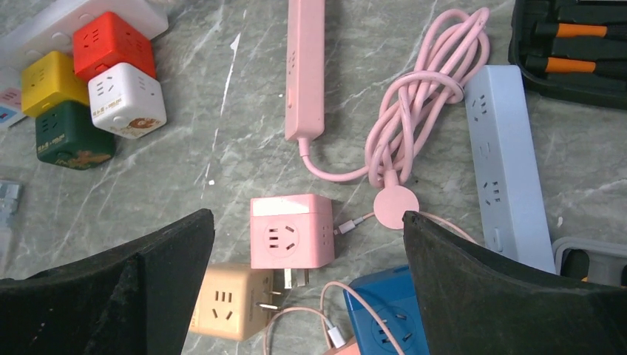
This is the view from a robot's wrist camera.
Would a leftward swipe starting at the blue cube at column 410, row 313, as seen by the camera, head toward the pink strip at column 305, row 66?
Yes

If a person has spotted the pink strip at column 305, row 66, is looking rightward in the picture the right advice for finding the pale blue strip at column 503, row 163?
Yes

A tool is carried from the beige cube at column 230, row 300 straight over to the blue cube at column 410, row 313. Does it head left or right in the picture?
Right

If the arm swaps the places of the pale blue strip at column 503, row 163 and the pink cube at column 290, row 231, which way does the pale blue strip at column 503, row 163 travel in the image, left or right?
Left

